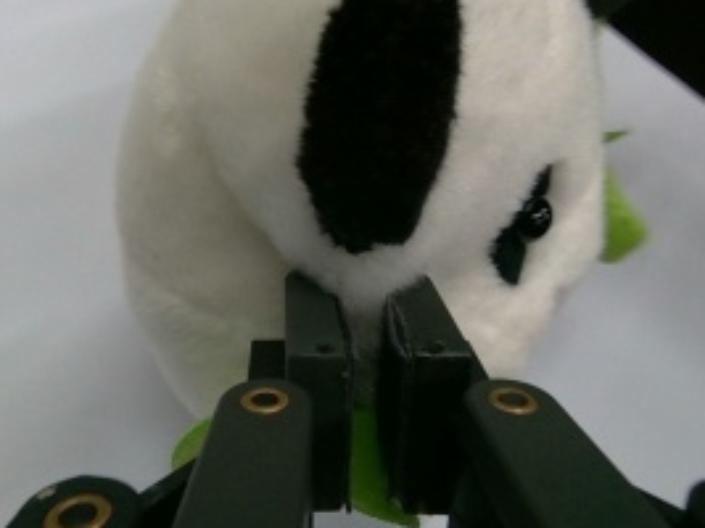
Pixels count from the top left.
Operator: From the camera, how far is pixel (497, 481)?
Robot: 6.3 cm
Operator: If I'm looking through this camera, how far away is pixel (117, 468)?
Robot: 15.6 cm
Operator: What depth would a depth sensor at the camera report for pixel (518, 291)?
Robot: 11.5 cm
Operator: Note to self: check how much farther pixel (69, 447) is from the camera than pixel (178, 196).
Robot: 4.5 cm
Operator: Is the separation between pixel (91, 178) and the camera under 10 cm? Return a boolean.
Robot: false
